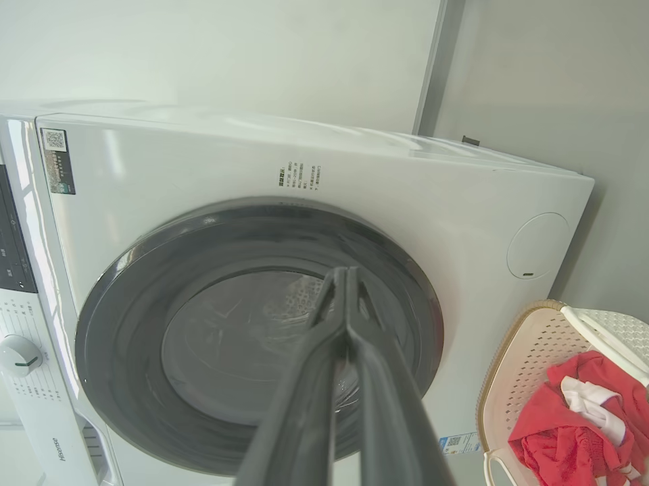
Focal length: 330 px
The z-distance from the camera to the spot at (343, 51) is 905 millimetres.
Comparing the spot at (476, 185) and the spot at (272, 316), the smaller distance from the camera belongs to the spot at (476, 185).
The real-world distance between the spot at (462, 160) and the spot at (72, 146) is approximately 442 millimetres.
